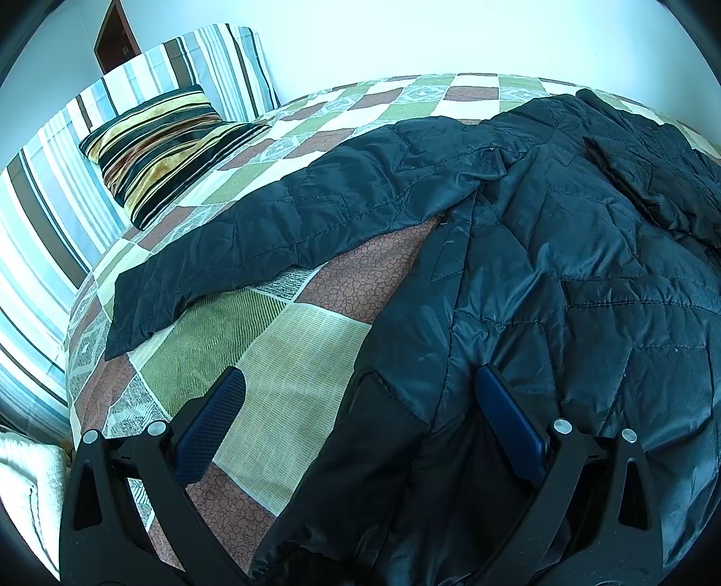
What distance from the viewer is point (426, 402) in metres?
0.100

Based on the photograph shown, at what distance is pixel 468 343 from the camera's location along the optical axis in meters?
0.110

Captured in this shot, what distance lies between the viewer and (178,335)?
0.601 feet

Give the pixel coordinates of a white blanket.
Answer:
(32, 486)

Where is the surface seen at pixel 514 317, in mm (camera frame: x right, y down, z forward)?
(69, 12, 112)

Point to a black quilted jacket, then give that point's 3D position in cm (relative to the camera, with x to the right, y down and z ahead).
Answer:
(563, 252), at (10.0, -1.9, 11.1)

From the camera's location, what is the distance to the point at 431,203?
17.7 cm

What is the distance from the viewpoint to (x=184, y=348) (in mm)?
173

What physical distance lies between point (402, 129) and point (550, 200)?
0.542 feet

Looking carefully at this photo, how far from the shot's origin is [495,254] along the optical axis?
12.9cm

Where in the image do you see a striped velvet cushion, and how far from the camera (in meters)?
(166,144), 0.471 meters

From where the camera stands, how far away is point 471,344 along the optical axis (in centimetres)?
10.9

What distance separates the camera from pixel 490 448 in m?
0.084

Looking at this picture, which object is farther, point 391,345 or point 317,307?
point 317,307

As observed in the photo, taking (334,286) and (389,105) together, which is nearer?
(334,286)

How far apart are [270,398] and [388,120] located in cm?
40.5

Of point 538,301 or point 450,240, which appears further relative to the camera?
point 450,240

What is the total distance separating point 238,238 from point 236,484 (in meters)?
0.187

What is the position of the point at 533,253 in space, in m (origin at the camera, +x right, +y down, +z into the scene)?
(0.087, -0.019, 0.120)

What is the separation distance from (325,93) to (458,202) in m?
0.786
